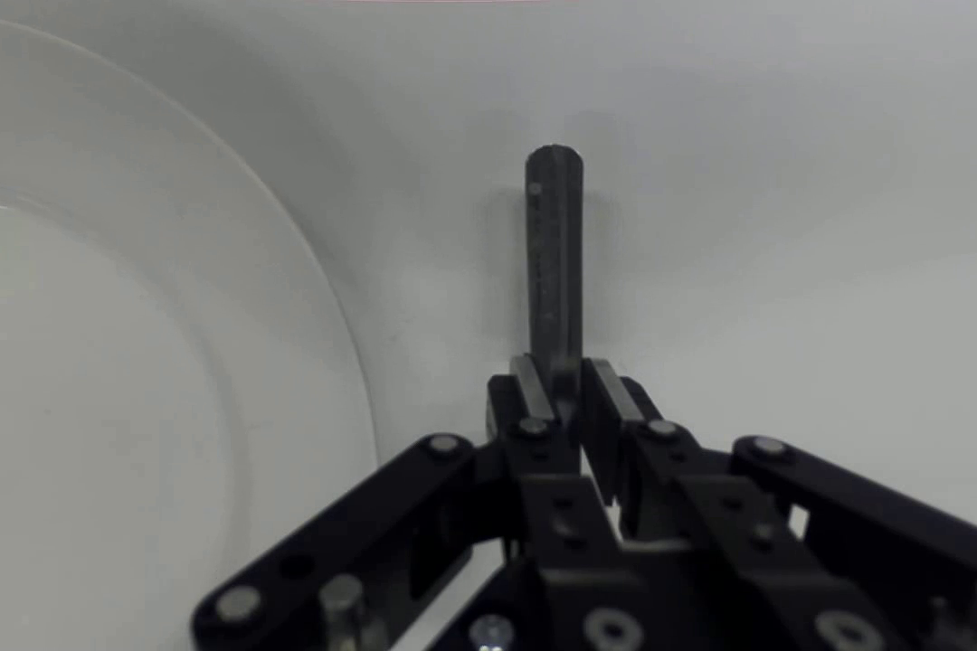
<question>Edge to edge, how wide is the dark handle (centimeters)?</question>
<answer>1.5 centimetres.</answer>
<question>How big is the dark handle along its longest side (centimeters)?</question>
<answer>6.5 centimetres.</answer>
